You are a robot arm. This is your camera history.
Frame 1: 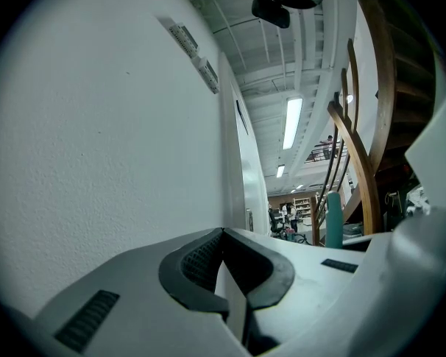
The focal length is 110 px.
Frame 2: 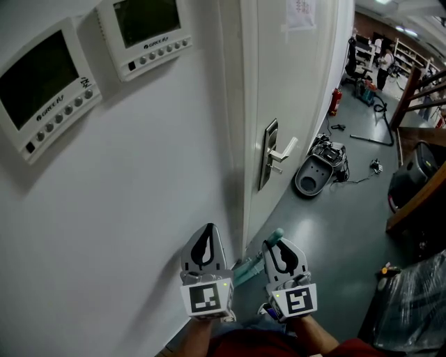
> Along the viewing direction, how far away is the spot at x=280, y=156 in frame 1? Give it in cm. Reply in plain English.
Measured from the camera, the spot at x=280, y=156 in frame 1 is 326.0 centimeters away.
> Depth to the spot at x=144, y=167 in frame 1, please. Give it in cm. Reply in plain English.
The spot at x=144, y=167 in frame 1 appears at a camera distance of 8.1 centimeters.
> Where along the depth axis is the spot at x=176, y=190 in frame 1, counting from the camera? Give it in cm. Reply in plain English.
From the lens, the spot at x=176, y=190 in frame 1 is about 11.2 centimeters away.
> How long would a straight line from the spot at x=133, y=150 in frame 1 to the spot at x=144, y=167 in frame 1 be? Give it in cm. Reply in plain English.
The estimated distance from the spot at x=144, y=167 in frame 1 to the spot at x=133, y=150 in frame 1 is 1.6 centimeters.
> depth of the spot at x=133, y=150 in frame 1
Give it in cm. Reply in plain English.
From where the picture was taken, the spot at x=133, y=150 in frame 1 is about 7.2 centimeters away.
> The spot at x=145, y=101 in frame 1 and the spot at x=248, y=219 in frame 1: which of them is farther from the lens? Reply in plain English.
Comparing how far the spot at x=145, y=101 in frame 1 and the spot at x=248, y=219 in frame 1 are from the camera, the farther is the spot at x=248, y=219 in frame 1.
